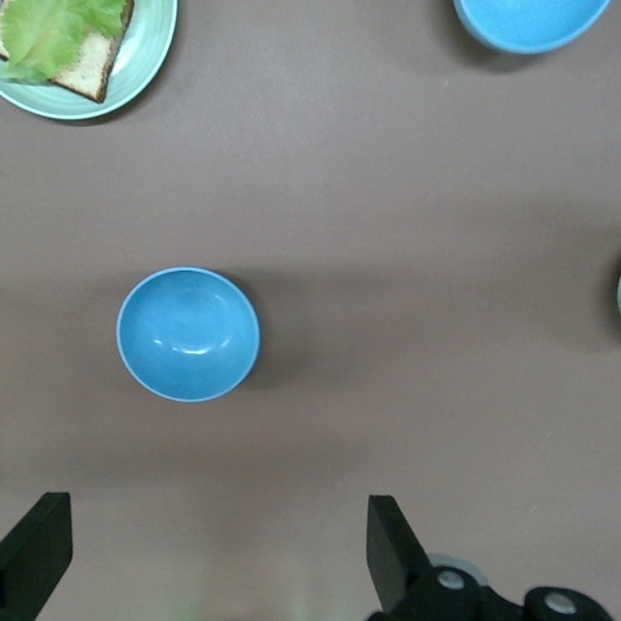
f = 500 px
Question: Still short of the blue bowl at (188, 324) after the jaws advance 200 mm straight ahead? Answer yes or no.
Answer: yes

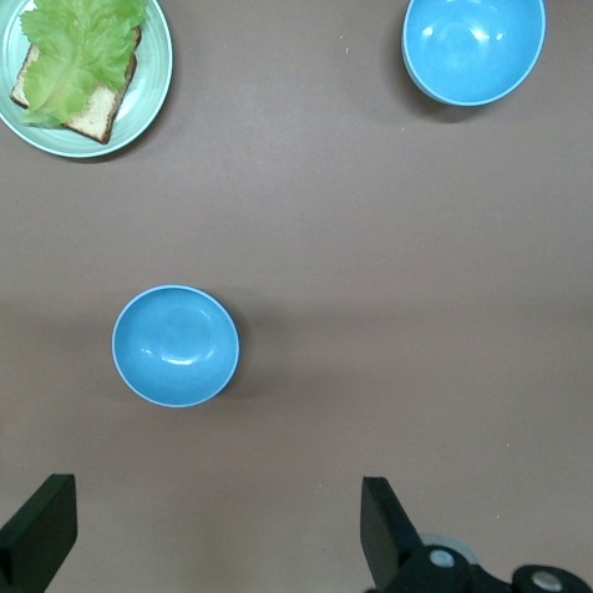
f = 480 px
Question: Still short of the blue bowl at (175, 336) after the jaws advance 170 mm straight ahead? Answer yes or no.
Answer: yes

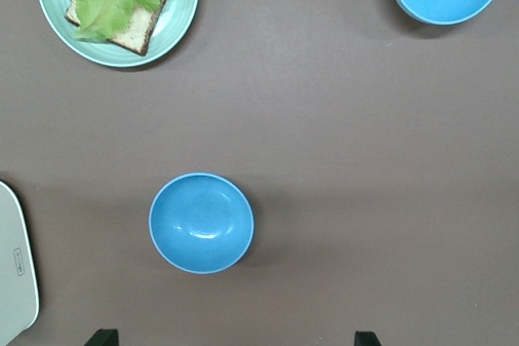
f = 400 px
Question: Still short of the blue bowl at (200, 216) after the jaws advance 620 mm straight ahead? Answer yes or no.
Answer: no

